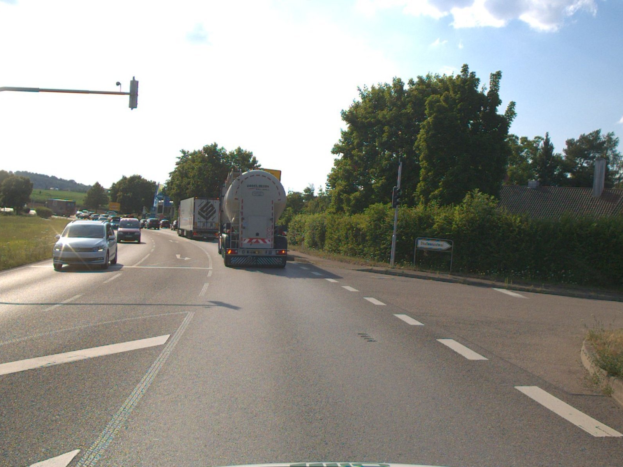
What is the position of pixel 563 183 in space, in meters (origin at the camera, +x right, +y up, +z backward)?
(28.20, 5.36, -70.61)

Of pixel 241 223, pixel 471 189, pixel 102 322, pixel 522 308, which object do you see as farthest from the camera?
pixel 471 189

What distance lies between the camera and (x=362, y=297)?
14954 millimetres

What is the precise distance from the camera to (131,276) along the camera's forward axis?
1915 centimetres

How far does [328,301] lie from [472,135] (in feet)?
62.3

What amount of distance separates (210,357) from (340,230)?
26.3m

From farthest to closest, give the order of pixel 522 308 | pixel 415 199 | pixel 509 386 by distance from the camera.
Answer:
pixel 415 199
pixel 522 308
pixel 509 386

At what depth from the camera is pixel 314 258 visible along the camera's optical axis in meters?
31.1

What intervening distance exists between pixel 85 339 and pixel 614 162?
247ft

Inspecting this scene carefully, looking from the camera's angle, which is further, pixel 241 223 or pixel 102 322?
pixel 241 223

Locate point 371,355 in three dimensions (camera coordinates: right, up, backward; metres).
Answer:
(0.75, -1.45, -7.90)

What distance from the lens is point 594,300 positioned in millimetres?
20069

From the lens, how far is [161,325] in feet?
32.9

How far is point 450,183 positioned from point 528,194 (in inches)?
1449

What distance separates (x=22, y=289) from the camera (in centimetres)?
1535

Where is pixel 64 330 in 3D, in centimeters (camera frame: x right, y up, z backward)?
(-370, -138, -939)

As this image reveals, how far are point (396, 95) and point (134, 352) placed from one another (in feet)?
108

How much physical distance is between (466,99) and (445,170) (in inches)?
139

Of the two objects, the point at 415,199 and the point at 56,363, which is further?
the point at 415,199

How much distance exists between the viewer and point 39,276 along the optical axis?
19087 millimetres

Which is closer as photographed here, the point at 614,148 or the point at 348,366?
the point at 348,366

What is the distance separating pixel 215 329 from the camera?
9.78 metres

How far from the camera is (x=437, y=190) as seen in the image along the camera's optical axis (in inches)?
1211
